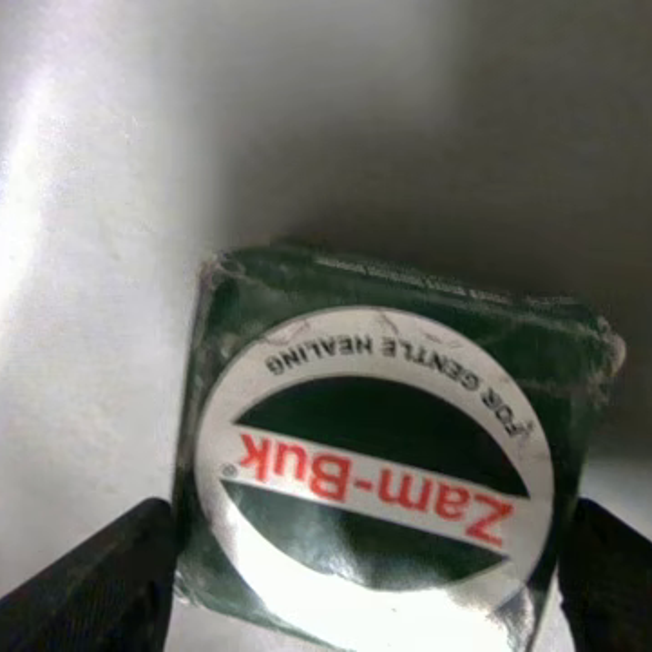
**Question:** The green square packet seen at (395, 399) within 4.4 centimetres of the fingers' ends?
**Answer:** Yes

